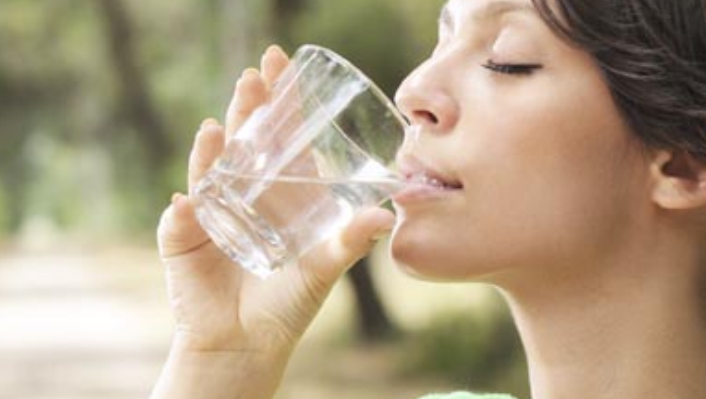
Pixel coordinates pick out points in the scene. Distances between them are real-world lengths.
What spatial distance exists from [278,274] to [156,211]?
2354 centimetres

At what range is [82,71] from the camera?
2377 cm

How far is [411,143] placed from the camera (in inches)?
57.0

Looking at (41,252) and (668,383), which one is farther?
(41,252)

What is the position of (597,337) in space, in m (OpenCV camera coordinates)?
(0.21, 0.12, 1.51)

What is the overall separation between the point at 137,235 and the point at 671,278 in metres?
28.4

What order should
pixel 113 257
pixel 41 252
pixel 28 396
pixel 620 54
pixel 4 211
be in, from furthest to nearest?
pixel 4 211, pixel 41 252, pixel 113 257, pixel 28 396, pixel 620 54

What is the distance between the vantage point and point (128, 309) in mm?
16724

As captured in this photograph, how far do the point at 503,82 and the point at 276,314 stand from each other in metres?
0.32

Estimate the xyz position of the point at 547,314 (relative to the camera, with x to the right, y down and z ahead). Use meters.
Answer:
(0.16, 0.10, 1.50)

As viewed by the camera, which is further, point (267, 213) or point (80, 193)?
point (80, 193)

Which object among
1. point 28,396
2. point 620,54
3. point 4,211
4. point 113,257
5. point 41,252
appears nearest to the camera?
point 620,54

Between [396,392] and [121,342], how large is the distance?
4.14 m

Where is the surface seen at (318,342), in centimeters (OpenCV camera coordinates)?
(-23, 96, 1200)

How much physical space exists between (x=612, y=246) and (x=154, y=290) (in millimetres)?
16974

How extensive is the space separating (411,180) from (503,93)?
0.10 m

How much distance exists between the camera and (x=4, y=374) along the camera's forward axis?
11.6m

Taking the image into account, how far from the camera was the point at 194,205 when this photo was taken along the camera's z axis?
5.28 ft

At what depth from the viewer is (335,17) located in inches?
394

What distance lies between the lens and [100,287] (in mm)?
20366

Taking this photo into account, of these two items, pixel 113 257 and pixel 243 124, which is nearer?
pixel 243 124

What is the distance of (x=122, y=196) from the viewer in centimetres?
2976

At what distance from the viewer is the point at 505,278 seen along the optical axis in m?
1.46
